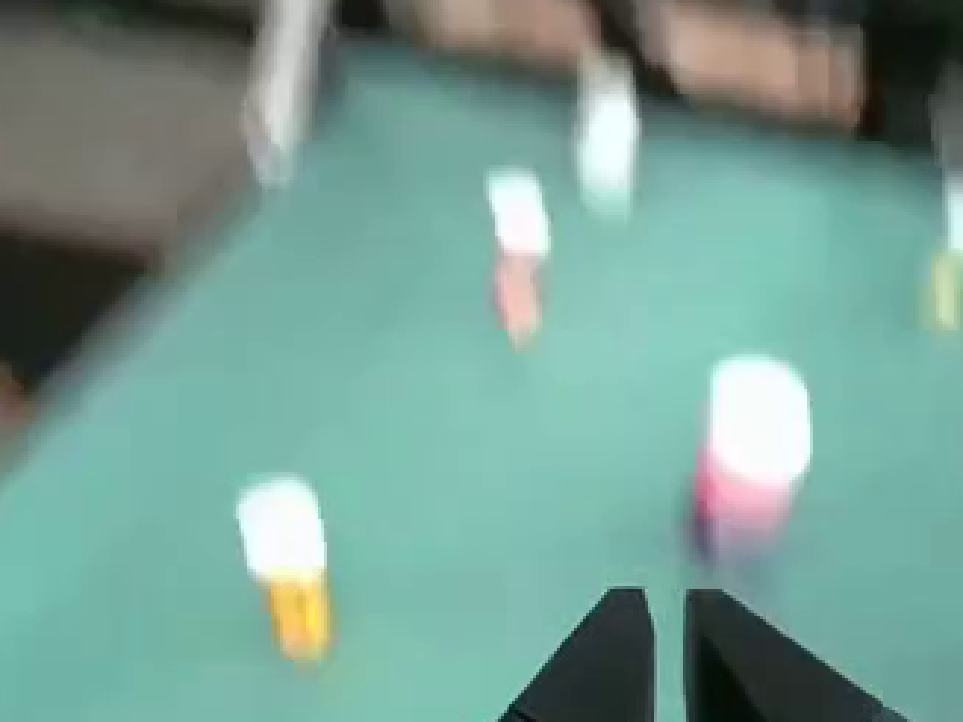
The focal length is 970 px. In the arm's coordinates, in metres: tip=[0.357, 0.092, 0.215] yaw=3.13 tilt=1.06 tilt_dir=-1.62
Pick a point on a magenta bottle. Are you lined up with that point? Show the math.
Magenta bottle: pixel (755, 458)
Where the gripper would land if it went straight down: below the picture
Gap right in the picture ≈ 0.061 m
Gap up in the picture ≈ 0.178 m
Picture right, in the arm's axes = (cos(yaw), sin(yaw)) = (cos(3.13), sin(3.13)) = (-1.000, 0.012)
Picture up, in the arm's axes = (-sin(yaw), cos(yaw)) = (-0.012, -1.000)
Move = gap right × picture right + gap up × picture up = 0.061 × (-1.000, 0.012) + 0.178 × (-0.012, -1.000) = (-0.063, -0.177) m
Goal = tip + move = (0.357, 0.092) + (-0.063, -0.177) = (0.294, -0.085) m
Distance to move = √((-0.063)² + (-0.177)²) = 0.188 m
Lined up (within 0.02 m)? 0.188 ≥ 0.02, so no
